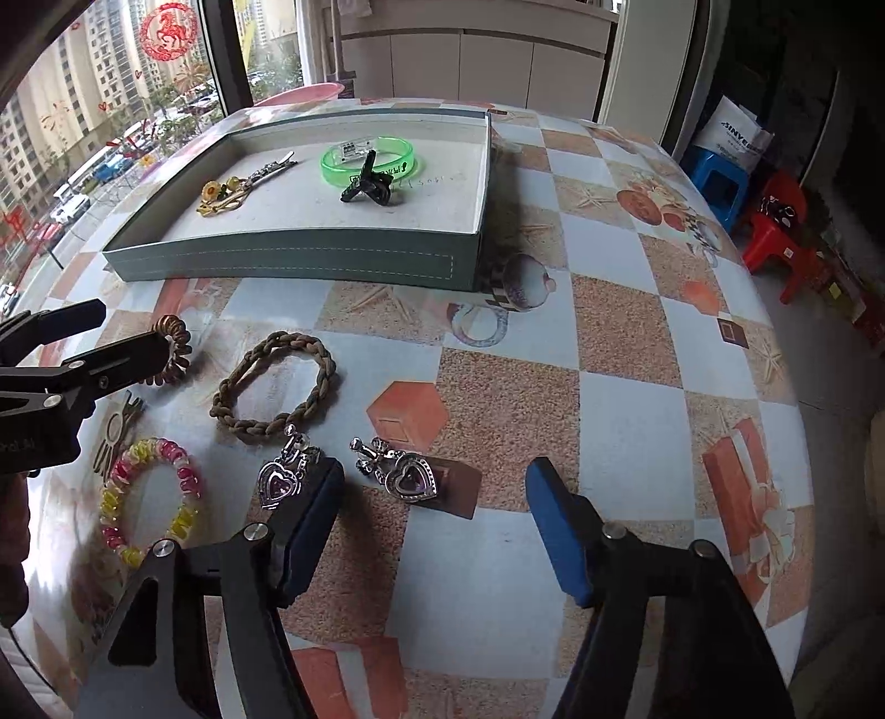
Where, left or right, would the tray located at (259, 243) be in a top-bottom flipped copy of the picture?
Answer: Left.
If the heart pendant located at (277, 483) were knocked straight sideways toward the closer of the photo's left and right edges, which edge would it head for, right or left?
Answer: Left.
